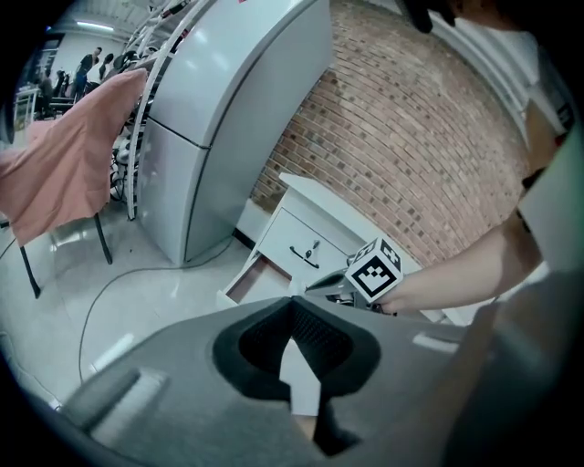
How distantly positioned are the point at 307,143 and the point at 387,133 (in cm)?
52.5

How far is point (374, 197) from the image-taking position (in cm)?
81.2

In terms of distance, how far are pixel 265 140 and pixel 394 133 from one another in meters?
0.80

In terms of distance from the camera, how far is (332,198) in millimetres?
638

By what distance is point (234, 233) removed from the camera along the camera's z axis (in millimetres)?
1158

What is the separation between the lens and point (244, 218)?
1100 millimetres

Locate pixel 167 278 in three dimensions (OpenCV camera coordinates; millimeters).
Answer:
(-700, 265, 595)

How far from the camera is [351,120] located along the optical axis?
689mm

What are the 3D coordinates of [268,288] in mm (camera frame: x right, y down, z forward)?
(-105, 256, 586)

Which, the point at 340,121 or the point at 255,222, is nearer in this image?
the point at 340,121

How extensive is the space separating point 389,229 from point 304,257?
751 millimetres

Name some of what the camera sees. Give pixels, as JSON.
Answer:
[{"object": "red brick wall", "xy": [439, 146]}]

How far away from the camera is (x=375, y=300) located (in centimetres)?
19.8

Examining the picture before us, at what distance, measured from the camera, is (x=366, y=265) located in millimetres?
188

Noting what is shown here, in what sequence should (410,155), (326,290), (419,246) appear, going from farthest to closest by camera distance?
1. (419,246)
2. (410,155)
3. (326,290)

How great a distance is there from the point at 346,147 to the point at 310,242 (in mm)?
713

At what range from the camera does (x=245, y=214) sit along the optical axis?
3.571ft

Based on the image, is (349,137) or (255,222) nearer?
(349,137)
